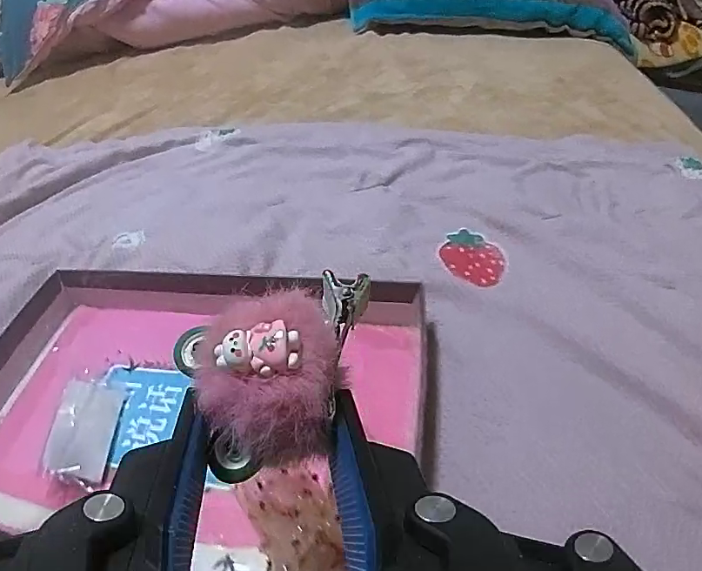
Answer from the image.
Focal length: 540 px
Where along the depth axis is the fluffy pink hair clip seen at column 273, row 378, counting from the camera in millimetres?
105 mm
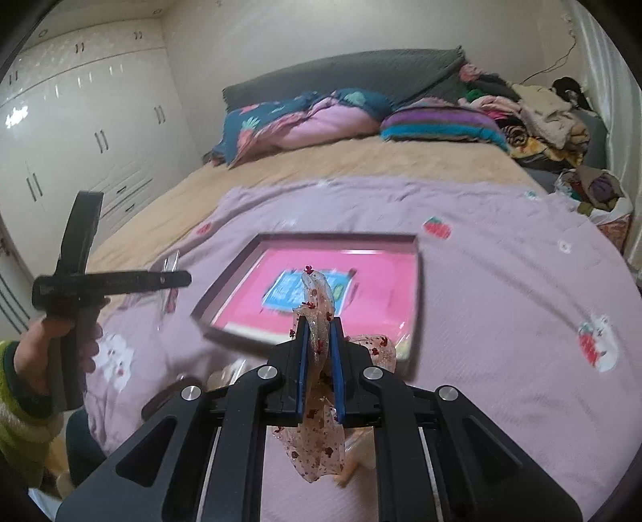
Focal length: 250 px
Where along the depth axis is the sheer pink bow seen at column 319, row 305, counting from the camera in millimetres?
123 mm
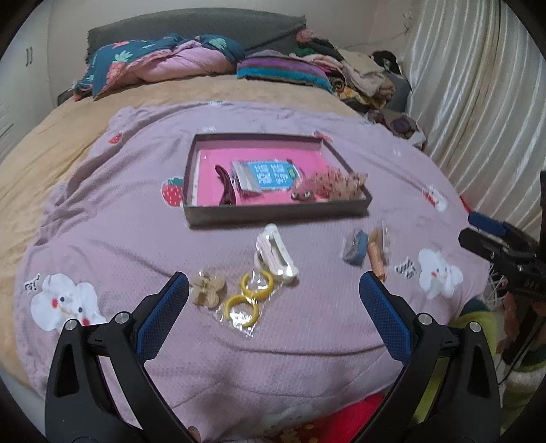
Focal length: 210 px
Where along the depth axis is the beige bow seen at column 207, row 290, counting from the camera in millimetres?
215 mm
